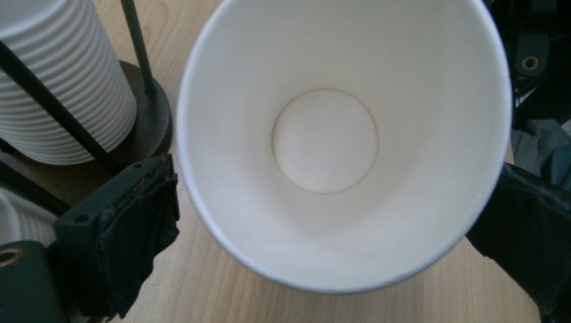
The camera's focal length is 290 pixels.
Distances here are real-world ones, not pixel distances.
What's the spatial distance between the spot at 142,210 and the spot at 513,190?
86 mm.

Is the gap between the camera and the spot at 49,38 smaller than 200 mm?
Yes.

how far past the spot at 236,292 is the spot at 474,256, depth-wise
39 mm.

